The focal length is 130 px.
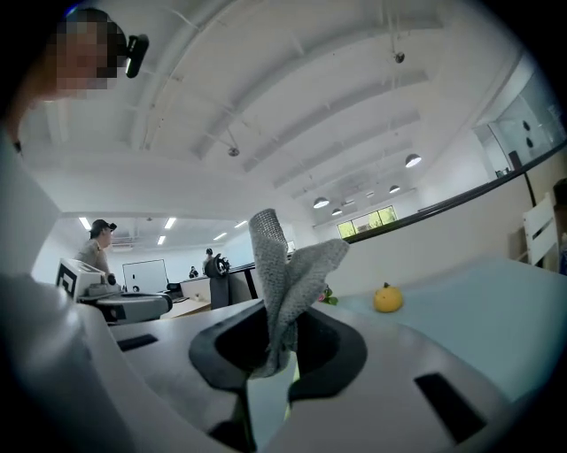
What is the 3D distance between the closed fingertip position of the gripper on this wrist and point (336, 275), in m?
0.55

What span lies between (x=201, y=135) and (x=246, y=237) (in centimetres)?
431.1

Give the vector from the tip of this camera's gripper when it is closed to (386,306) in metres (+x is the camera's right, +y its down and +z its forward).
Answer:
(0.320, 0.179, 0.207)

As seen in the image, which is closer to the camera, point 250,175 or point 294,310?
point 294,310

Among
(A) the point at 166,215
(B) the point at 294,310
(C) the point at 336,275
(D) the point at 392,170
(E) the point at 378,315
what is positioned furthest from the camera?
(D) the point at 392,170

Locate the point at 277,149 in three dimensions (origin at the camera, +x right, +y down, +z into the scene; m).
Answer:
(-0.158, -2.044, 3.026)

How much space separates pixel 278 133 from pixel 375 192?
4.63 meters

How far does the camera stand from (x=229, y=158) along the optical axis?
2903 mm

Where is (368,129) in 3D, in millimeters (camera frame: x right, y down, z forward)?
(2436, -2936, 2933)

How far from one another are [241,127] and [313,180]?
3.25m

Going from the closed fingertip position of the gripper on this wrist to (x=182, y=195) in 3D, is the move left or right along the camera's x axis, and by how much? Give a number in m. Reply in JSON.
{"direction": "left", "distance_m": 1.840}

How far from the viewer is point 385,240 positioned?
1.527ft

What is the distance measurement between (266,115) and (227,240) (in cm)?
562.7

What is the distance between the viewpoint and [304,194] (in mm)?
5351

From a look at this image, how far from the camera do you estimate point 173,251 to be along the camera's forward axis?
4579 mm

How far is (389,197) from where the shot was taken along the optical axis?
4707 millimetres

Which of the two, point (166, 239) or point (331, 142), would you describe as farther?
point (166, 239)

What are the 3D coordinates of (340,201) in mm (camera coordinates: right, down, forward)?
(2563, -1330, 5696)

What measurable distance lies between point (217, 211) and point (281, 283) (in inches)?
115.12

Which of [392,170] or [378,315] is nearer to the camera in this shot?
[378,315]

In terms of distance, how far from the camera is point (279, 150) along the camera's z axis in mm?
3223

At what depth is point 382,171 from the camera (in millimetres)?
4448

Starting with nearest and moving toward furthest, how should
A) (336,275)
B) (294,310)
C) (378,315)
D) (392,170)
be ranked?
1. (294,310)
2. (378,315)
3. (336,275)
4. (392,170)

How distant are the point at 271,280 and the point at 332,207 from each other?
6348mm

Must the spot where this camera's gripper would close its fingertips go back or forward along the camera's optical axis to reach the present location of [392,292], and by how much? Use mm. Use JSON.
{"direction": "forward", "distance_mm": 220}

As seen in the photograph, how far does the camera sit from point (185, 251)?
16.417 feet

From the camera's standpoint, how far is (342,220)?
5.74 meters
